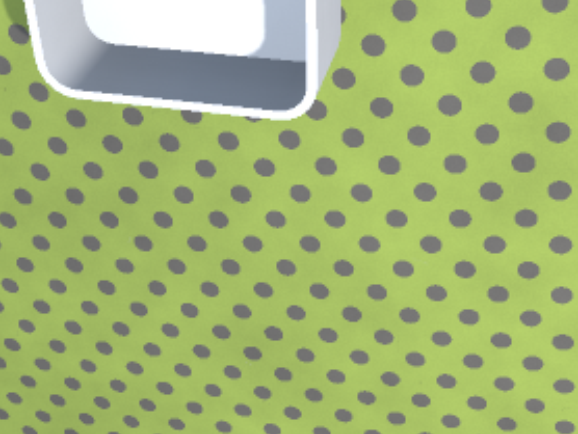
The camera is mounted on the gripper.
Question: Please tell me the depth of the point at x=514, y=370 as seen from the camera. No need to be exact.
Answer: Depth: 40 centimeters.

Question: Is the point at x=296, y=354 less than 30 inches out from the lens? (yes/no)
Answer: yes

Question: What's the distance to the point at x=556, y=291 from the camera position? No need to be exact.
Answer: I'd estimate 38 centimeters.

